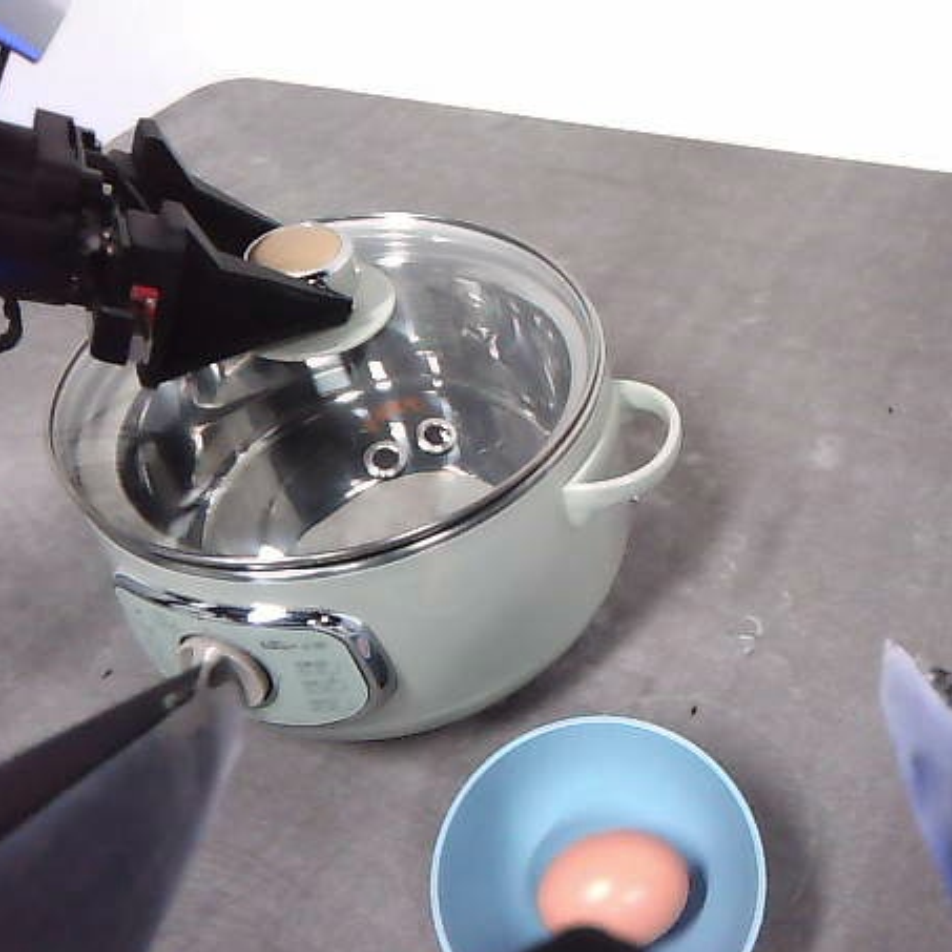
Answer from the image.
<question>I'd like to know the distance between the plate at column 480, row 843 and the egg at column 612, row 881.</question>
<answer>Looks like 2.1 inches.</answer>
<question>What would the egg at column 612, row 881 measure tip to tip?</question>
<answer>Roughly 2.2 inches.</answer>
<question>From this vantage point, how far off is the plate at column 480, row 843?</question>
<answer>Looks like 14.6 inches.</answer>
